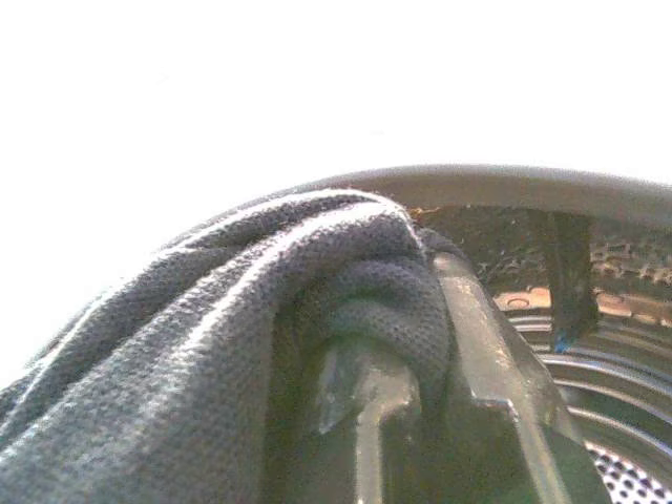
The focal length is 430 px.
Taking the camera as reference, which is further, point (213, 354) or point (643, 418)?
point (643, 418)

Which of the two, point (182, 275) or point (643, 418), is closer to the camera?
point (182, 275)

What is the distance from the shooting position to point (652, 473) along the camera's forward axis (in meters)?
0.50

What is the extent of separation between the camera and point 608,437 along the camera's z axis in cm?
52.9

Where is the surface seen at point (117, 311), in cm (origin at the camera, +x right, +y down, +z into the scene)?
(-3.3, 0.9, 6.2)

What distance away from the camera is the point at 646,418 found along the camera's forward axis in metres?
0.50

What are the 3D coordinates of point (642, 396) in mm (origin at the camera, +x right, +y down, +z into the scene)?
(358, 174, 498)

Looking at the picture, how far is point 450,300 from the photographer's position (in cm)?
6.7

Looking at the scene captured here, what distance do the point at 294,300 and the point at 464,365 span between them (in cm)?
2.5

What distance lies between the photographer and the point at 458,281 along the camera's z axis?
7.0 centimetres

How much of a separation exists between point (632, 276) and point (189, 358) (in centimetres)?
50.5

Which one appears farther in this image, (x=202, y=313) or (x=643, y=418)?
(x=643, y=418)

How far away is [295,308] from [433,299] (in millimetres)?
20

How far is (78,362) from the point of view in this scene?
0.06 m

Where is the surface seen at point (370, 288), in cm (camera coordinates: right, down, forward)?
(0.5, 0.6, 6.1)

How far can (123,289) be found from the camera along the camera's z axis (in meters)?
0.06

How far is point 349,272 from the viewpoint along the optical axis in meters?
0.06

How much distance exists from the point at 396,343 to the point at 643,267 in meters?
0.47

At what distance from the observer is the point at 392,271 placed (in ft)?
0.20

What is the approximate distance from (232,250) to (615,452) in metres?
0.64
